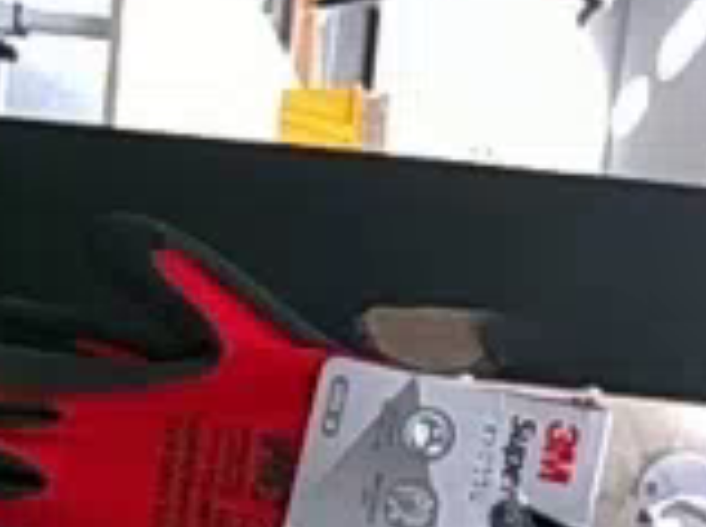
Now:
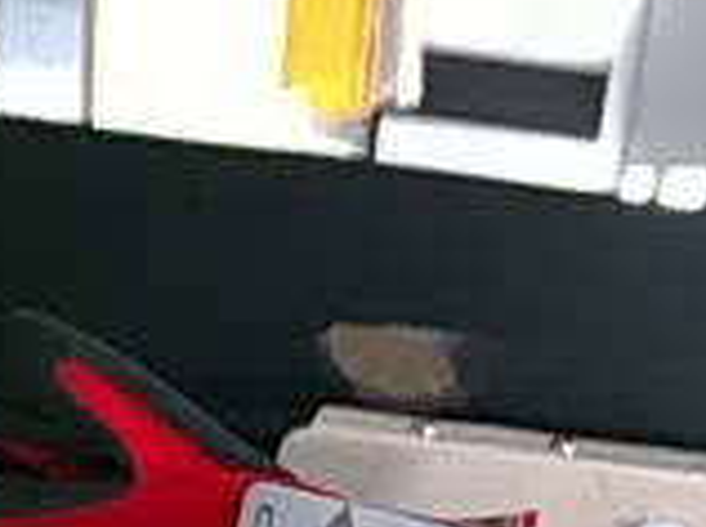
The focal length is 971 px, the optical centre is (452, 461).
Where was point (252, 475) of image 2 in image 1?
[327, 352]
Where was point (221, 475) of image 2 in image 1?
[298, 351]
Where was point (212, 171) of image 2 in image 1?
[261, 168]
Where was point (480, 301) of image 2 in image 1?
[504, 278]
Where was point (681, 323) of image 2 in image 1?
[687, 292]
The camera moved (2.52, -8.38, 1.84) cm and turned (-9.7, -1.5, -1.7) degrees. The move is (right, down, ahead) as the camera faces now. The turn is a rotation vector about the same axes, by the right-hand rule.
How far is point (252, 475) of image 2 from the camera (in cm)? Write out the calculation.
In image 1: (327, 352)
Lens distortion: small
With the camera's turn undone = (327, 352) rotated by (9.7, 1.5, 1.7) degrees = (355, 178)
Disparity in y = 178 - 475 = -297 px
Pixels from centre = 178 - 461 = -283 px
Depth = (focal length × move down - pixels from centre × move ahead) / disparity = (971 × (-8.38) - (-283) × 1.84) / (-297) = (-8136.98 - (-520.72)) / (-297) = -7616.26 / (-297) = 25.6 cm
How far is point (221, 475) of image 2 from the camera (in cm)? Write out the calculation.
In image 1: (298, 351)
Lens distortion: small
With the camera's turn undone = (298, 351) rotated by (9.7, 1.5, 1.7) degrees = (325, 176)
Disparity in y = 176 - 475 = -299 px
Pixels from centre = 176 - 461 = -285 px
Depth = (focal length × move down - pixels from centre × move ahead) / disparity = (971 × (-8.38) - (-285) × 1.84) / (-299) = (-8136.98 - (-524.4)) / (-299) = -7612.58 / (-299) = 25.5 cm
